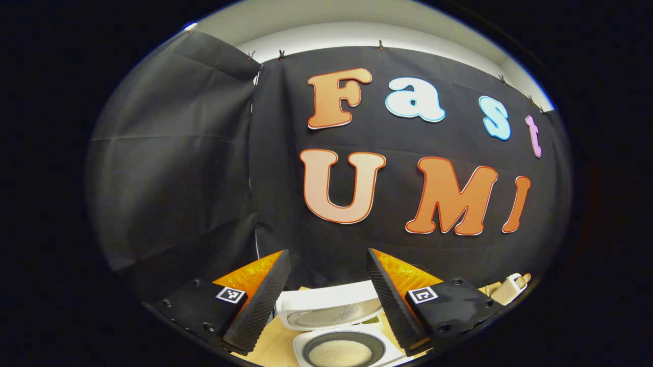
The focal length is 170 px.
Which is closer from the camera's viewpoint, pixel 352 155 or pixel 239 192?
pixel 352 155

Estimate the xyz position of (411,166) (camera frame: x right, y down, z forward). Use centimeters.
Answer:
(26.9, -6.2, 46.7)

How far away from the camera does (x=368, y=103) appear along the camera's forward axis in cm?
50.6

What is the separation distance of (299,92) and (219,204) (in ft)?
2.021

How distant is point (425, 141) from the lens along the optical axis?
0.451 metres

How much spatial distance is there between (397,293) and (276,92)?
85.2 cm

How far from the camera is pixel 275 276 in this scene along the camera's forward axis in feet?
0.323

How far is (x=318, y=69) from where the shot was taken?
56.6 centimetres

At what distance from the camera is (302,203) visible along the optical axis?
23.82 inches

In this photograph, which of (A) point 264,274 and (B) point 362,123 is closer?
(A) point 264,274

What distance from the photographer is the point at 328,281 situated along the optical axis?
22.78 inches

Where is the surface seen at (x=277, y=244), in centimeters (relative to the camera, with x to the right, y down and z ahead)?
(-23.8, 33.5, 70.4)

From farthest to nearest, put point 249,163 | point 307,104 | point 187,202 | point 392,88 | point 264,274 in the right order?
point 249,163, point 307,104, point 392,88, point 187,202, point 264,274

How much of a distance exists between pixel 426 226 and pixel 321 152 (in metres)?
0.464

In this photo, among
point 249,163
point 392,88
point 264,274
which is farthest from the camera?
point 249,163

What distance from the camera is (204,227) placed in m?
0.458

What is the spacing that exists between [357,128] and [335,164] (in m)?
0.161

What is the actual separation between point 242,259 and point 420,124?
0.993 metres

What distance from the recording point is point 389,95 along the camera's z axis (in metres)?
0.483

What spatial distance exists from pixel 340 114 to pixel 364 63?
1.074 ft

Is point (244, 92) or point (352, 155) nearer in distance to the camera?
point (352, 155)

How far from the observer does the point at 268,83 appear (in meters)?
0.641

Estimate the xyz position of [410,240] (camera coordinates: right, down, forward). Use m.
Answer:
(0.286, 0.222, 0.469)
